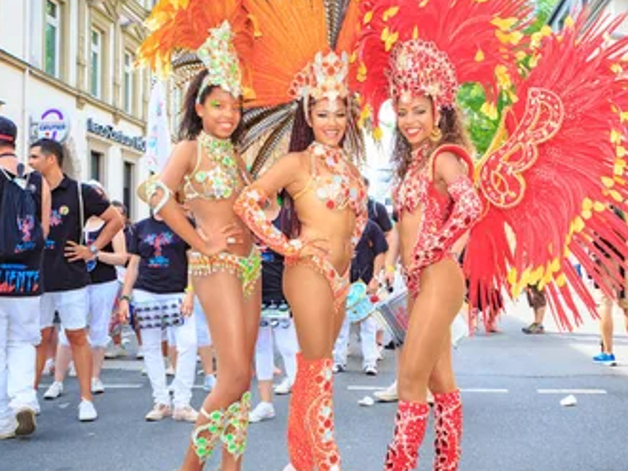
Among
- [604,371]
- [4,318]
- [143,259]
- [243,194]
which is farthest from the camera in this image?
[604,371]

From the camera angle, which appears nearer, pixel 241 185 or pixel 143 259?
pixel 241 185

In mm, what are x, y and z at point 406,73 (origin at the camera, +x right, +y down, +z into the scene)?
(428, -744, 3570)

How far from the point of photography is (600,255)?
381cm

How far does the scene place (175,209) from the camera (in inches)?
141

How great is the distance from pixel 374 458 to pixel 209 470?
0.96m

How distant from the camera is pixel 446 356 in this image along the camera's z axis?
3645 mm

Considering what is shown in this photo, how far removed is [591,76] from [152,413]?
13.1 feet

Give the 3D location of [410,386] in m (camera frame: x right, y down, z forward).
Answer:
(0.43, 0.67, 3.47)

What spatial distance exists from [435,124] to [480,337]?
812 centimetres

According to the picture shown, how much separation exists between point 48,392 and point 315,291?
14.1 feet

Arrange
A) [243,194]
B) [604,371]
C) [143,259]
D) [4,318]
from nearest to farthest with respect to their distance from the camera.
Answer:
[243,194] < [4,318] < [143,259] < [604,371]

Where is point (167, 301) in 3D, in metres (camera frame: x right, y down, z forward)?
(-1.15, 0.52, 6.35)

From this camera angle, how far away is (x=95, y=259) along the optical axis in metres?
6.77

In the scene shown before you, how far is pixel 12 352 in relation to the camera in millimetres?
5562

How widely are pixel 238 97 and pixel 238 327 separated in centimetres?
108

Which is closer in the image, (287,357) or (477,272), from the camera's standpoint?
(477,272)

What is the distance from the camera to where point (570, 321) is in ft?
13.2

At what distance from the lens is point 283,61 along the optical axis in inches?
148

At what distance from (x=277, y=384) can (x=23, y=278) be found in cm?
289

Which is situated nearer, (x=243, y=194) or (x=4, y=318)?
(x=243, y=194)

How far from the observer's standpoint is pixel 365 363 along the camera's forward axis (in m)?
8.31

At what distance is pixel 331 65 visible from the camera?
140 inches
